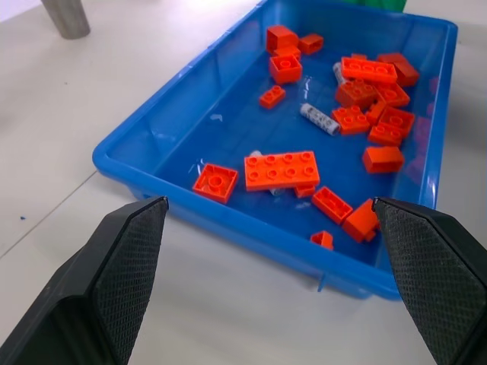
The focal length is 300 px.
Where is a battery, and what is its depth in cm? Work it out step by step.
Pixel: (319, 119)
Opposite edges: (300, 105), (336, 131)
Span in pixels = √((336 - 300)² + (131 - 105)²) = 44 px
Physical span ≈ 4.7 cm
Distance from the camera = focal length × physical span / span in pixels = 300 × 4.7 / 44 = 32.0 cm
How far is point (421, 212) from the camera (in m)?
0.079
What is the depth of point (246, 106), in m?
0.330
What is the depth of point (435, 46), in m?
0.343
